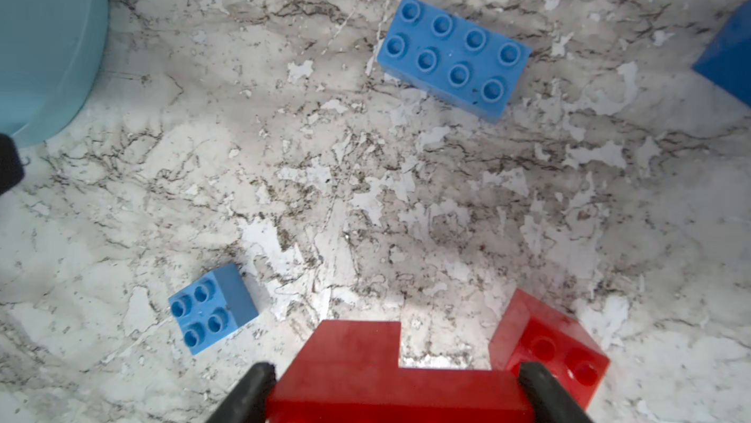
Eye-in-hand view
**Is 5.8 cm more than the distance from the fingertips to the red oblong lego brick at (394, 419)?**
Yes.

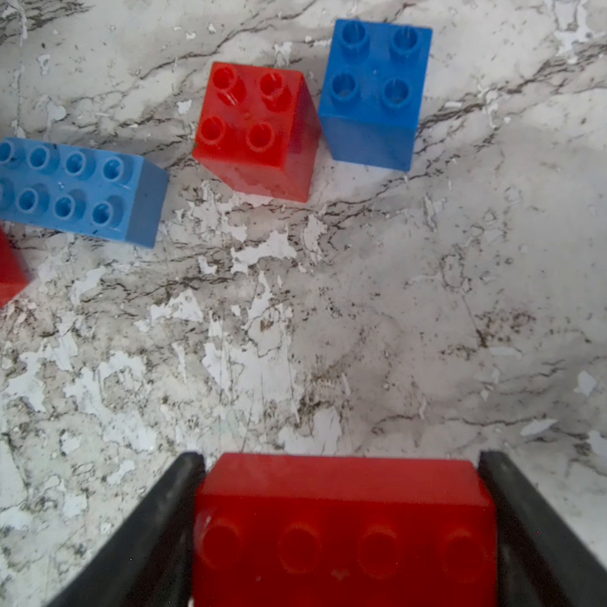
**Is 6.2 cm more than the distance from the fingertips to the red long brick at (344, 522)?**
Yes.

